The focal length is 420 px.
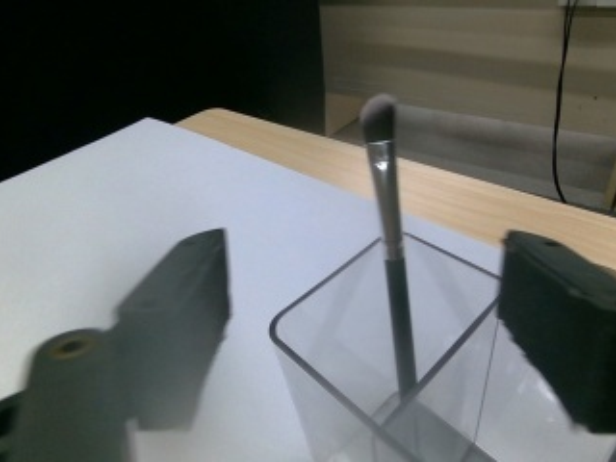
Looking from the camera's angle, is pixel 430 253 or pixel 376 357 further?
pixel 376 357

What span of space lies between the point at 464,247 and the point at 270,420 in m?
0.168

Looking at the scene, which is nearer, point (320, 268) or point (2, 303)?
point (320, 268)

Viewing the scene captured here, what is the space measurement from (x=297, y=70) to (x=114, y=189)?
2.976 ft

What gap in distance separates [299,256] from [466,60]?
1.245m

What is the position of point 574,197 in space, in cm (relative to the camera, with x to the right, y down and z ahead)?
(89.0, -11.2, 134.7)

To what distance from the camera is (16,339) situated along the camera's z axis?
27.8cm

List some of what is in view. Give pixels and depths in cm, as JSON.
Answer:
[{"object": "brush", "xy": [391, 251], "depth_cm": 14.1}]

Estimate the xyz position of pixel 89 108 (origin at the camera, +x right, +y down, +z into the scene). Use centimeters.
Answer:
(-41.4, -23.2, 80.9)

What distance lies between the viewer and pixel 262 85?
1.126 m

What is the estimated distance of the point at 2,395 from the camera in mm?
244

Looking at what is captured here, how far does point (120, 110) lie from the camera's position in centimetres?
85.5

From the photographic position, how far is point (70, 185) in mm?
445

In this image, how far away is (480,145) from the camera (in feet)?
5.005

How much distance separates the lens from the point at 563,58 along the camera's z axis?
103.2cm

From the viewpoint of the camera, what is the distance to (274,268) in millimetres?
293

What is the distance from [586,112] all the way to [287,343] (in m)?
1.351

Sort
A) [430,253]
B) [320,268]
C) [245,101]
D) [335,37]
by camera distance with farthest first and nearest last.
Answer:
[335,37]
[245,101]
[320,268]
[430,253]
